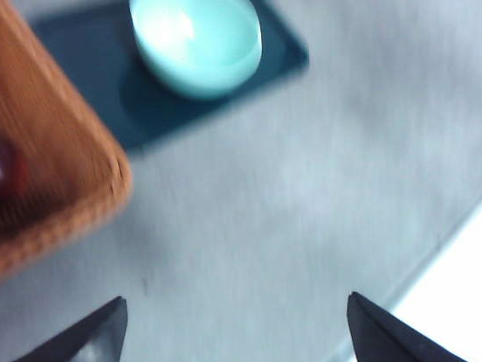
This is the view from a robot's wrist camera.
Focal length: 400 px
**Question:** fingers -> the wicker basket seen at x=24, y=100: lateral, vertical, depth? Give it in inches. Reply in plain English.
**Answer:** 6.7 in to the left, 1.7 in up and 8.6 in forward, relative to the hand.

